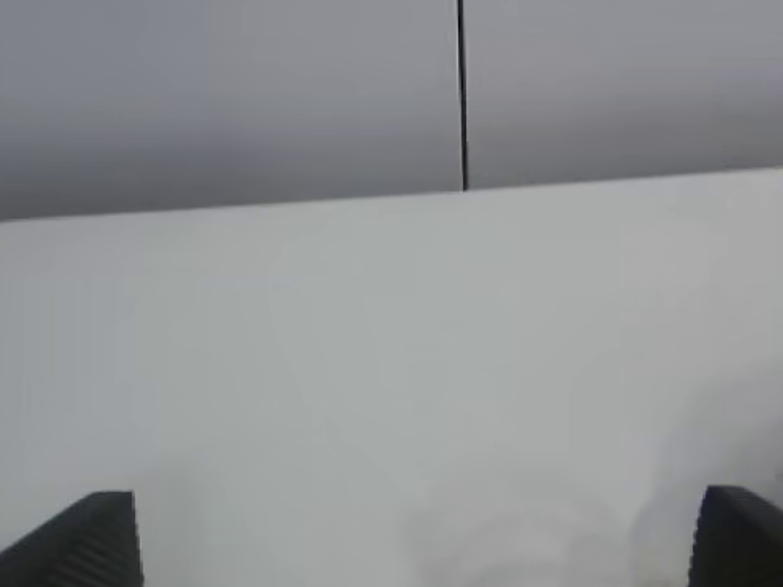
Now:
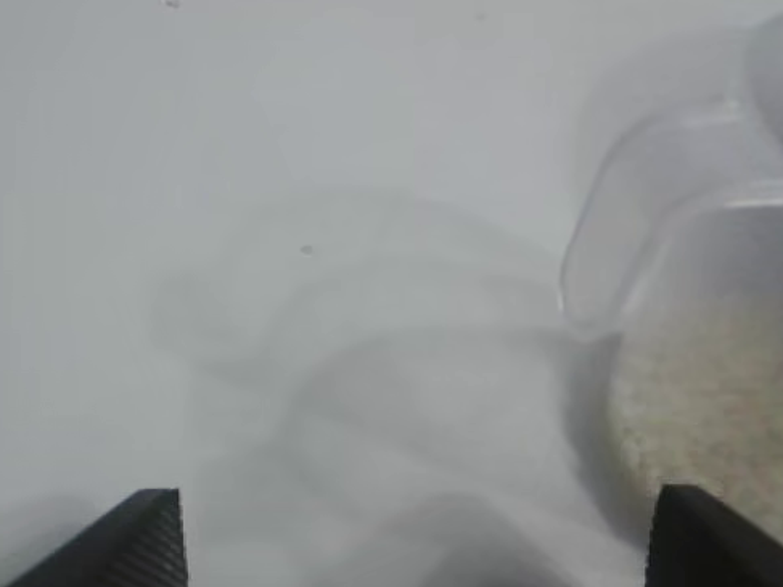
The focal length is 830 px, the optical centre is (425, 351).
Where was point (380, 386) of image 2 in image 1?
[510, 571]
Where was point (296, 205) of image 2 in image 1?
[491, 444]
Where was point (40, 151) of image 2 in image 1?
[363, 397]
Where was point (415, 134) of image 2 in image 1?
[577, 396]
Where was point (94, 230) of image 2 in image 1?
[382, 452]
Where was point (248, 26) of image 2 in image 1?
[491, 306]
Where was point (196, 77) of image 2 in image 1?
[453, 347]
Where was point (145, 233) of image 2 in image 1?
[407, 456]
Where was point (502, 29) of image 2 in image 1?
[663, 309]
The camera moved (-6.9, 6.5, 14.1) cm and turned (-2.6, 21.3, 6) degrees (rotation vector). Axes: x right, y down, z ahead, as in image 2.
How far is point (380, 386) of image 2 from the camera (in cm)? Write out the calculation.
In image 1: (510, 571)
Lens distortion: small
With the camera's turn undone = (510, 571) rotated by (2.6, -21.3, -6) degrees = (218, 542)
Parallax in x = 218 - 380 = -162 px
Pixels from centre = 218 - 425 = -207 px
Depth = (focal length · move right - pixels from centre · move ahead) / parallax = (830 · (-6.9) - (-207) · 14.1) / (-162) = (-5727 - (-2918.7)) / (-162) = -2808.3 / (-162) = 17.3 cm
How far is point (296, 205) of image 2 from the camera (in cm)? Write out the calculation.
In image 1: (491, 444)
Lens distortion: small
With the camera's turn undone = (491, 444) rotated by (2.6, -21.3, -6) degrees = (184, 418)
Parallax in y = 418 - 205 = 213 px
Pixels from centre = 418 - 351 = 67 px
Depth = (focal length · move down - pixels from centre · move ahead) / parallax = (830 · 6.5 - 67 · 14.1) / 213 = (5395 - 944.7) / 213 = 4450.3 / 213 = 20.9 cm
